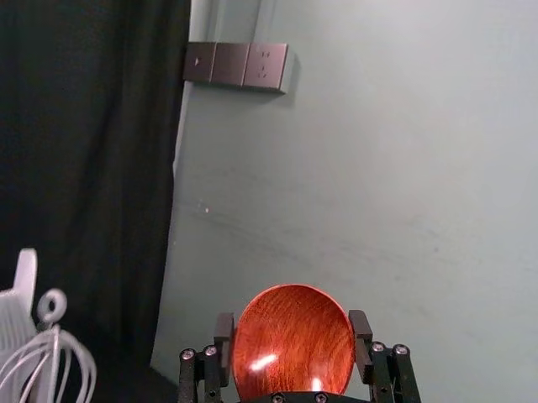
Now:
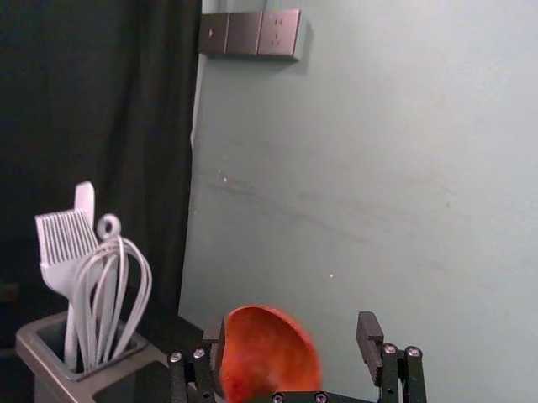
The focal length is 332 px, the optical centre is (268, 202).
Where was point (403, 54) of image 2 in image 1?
[390, 92]
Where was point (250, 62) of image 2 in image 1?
[236, 92]
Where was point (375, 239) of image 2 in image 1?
[361, 280]
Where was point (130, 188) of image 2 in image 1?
[107, 217]
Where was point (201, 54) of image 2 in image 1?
[186, 81]
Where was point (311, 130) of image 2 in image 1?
[297, 164]
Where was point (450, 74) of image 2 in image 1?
[437, 115]
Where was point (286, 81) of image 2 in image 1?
[272, 114]
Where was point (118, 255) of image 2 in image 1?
[51, 353]
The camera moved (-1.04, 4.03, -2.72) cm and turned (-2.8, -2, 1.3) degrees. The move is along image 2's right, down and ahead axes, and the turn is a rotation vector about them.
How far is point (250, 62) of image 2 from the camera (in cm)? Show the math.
Match in image 1: (236, 92)
Lens distortion: small
Without the rotation = (236, 92) rotated by (2.8, 2, -1.3) degrees = (244, 75)
Shift in y = 75 - 62 = 13 px
Pixels from centre = 75 - 202 = -127 px
Depth = (focal length · move down - pixels from centre · move ahead) / shift = (332 · 4.03 - (-127) · (-2.72)) / 13 = (1337.96 - 345.44) / 13 = 992.52 / 13 = 76.3 cm
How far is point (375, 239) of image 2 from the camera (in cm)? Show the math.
Match in image 1: (361, 280)
Lens distortion: small
Without the rotation = (361, 280) rotated by (2.8, 2, -1.3) degrees = (374, 262)
Shift in y = 262 - 239 = 23 px
Pixels from centre = 262 - 202 = 60 px
Depth = (focal length · move down - pixels from centre · move ahead) / shift = (332 · 4.03 - 60 · (-2.72)) / 23 = (1337.96 - (-163.2)) / 23 = 1501.16 / 23 = 65.3 cm
